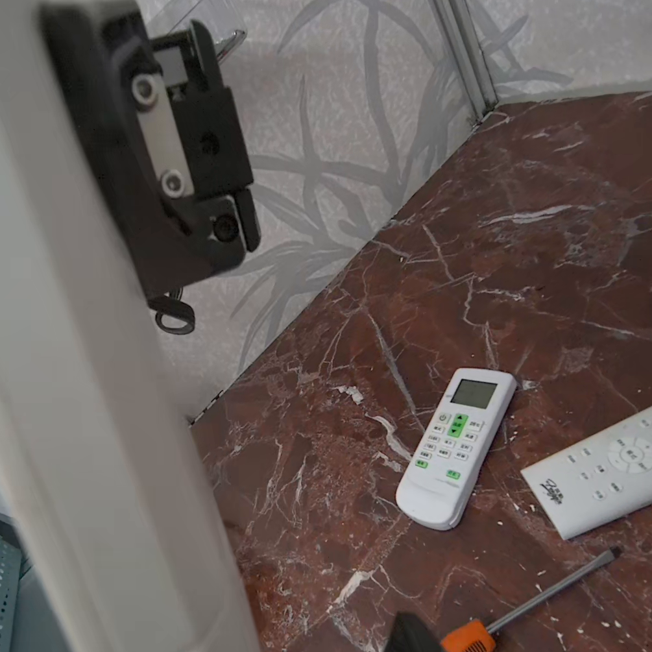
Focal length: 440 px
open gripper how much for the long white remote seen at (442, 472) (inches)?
2.1 in
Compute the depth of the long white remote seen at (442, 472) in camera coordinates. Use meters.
0.379 m
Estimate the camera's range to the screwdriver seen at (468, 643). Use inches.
11.6 in
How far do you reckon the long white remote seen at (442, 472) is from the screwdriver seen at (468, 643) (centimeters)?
12.5 cm
